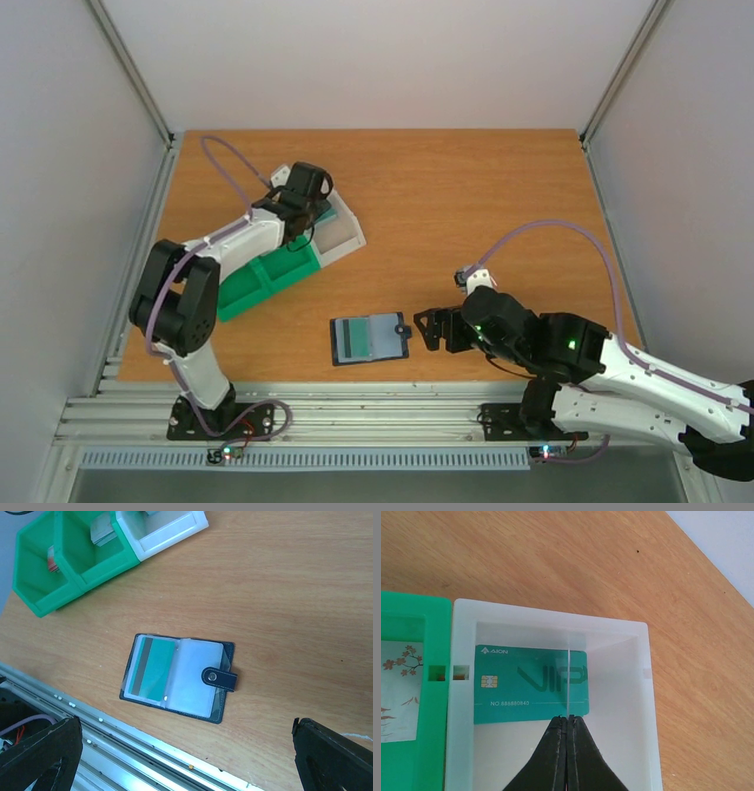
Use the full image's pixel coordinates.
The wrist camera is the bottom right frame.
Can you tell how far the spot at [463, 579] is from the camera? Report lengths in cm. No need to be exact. The estimated depth of the spot at [463, 579] from the camera is 19 cm.
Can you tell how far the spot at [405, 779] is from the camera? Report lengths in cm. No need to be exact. The estimated depth of the spot at [405, 779] from the camera is 14 cm.
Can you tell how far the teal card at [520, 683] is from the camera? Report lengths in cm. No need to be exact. The estimated depth of the teal card at [520, 683] from the camera is 17 cm.
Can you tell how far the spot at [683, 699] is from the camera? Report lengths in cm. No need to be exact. The estimated depth of the spot at [683, 699] from the camera is 27 cm.
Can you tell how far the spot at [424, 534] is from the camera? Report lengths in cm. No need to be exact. The estimated depth of the spot at [424, 534] from the camera is 18 cm.
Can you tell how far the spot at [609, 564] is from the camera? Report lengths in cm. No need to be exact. The estimated depth of the spot at [609, 564] from the camera is 26 cm.
